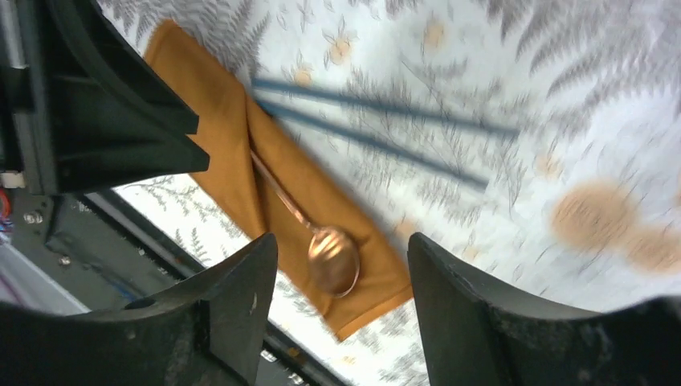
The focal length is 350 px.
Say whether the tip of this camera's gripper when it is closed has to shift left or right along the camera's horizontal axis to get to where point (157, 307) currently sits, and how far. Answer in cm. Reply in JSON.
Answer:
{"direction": "left", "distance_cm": 3.8}

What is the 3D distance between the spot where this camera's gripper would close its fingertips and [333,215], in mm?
108

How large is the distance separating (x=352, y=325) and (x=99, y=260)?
285mm

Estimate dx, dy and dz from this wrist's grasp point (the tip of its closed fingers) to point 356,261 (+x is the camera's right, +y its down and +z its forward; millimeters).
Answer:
(10, 29, 103)

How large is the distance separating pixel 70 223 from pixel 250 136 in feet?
0.832

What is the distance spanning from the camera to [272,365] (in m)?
0.334

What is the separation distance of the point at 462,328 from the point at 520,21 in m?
0.195

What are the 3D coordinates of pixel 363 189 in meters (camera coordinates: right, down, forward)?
(0.015, -0.006, 0.259)

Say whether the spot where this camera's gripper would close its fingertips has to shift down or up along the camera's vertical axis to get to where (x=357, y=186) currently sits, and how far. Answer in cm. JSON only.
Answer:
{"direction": "up", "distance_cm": 2.6}

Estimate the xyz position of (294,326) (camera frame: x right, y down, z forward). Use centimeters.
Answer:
(-4.5, 11.8, 31.4)

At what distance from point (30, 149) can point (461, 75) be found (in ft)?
0.748

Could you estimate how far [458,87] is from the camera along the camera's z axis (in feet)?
0.726

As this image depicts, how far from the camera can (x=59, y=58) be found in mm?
140

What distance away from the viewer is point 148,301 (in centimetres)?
7.9

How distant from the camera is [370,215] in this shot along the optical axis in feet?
0.862

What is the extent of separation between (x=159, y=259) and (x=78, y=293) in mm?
132

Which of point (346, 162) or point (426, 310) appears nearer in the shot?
point (426, 310)

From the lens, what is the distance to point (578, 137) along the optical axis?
209 millimetres

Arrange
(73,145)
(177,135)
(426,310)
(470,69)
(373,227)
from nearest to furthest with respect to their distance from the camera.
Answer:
(426,310)
(73,145)
(177,135)
(470,69)
(373,227)

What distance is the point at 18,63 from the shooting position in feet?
0.437

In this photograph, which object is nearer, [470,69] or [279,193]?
[470,69]

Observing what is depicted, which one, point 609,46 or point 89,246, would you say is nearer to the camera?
point 609,46

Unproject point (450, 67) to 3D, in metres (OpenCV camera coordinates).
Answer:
(0.067, -0.082, 0.219)

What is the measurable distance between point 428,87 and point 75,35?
185mm

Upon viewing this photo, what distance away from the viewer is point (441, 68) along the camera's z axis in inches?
8.72

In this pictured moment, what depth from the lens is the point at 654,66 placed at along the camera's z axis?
0.189 metres

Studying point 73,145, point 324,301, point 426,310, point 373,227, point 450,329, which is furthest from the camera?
point 324,301
